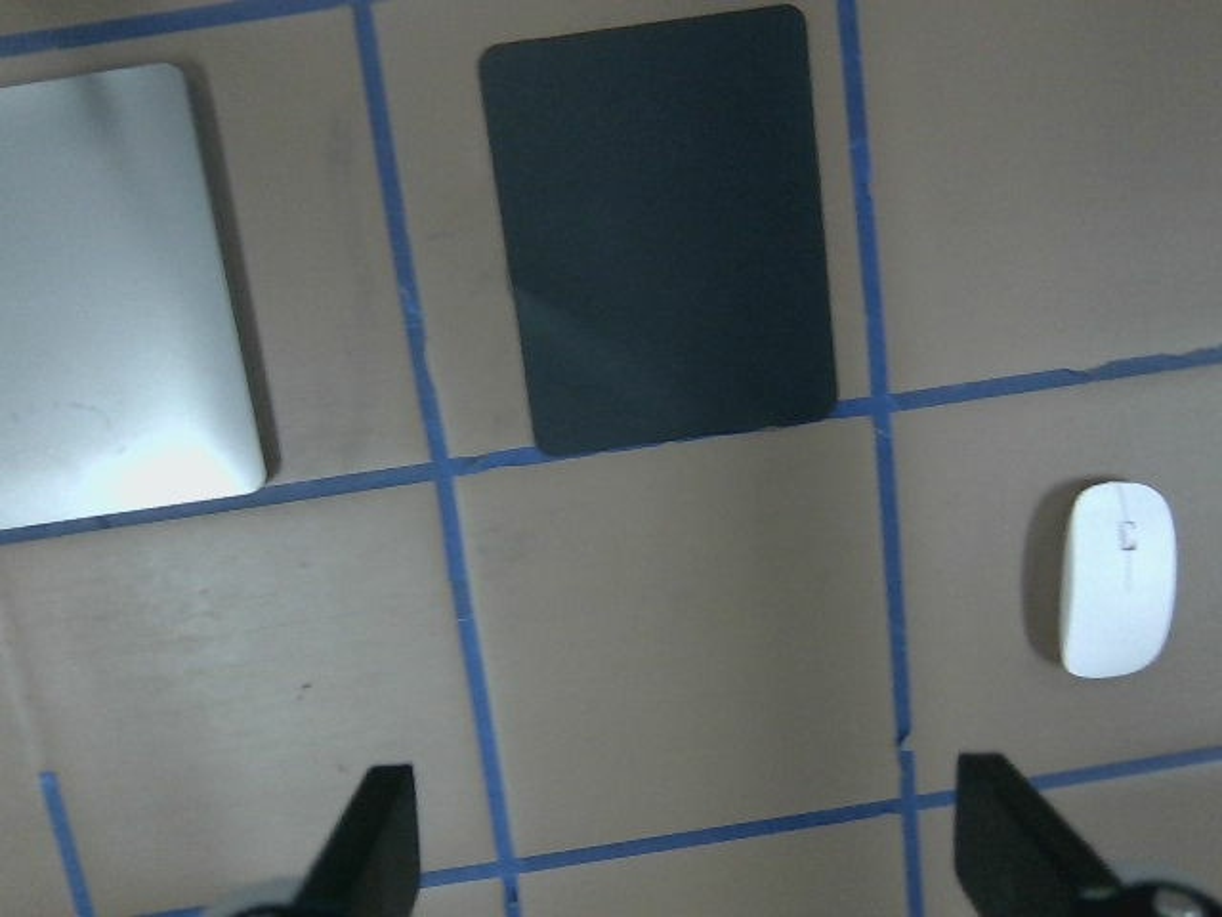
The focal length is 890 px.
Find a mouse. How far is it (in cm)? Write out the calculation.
Pixel: (1117, 574)
Edge pixels: (1117, 482), (1117, 675)
Size in the image = 675 − 482 = 193 px
Physical size ≈ 11.2 cm
Distance = focal length × physical size ÷ size in the image = 890 × 11.2 ÷ 193 = 51.6 cm
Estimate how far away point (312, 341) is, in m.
0.459
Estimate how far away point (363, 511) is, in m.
0.477
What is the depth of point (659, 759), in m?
0.512
